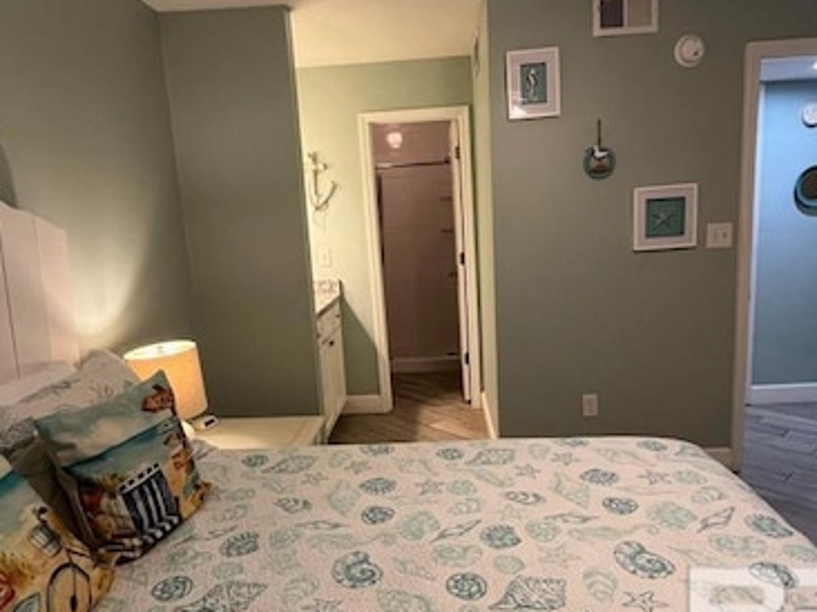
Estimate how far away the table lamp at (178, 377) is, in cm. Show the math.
Edges: (123, 359), (200, 359)
Actual size ≈ 28.5 cm
Size in pixels = 200 - 123 = 77 px
Focal length ≈ 590 px
Distance = focal length * actual size / size in pixels = 590 * 28.5 / 77 = 218.4 cm
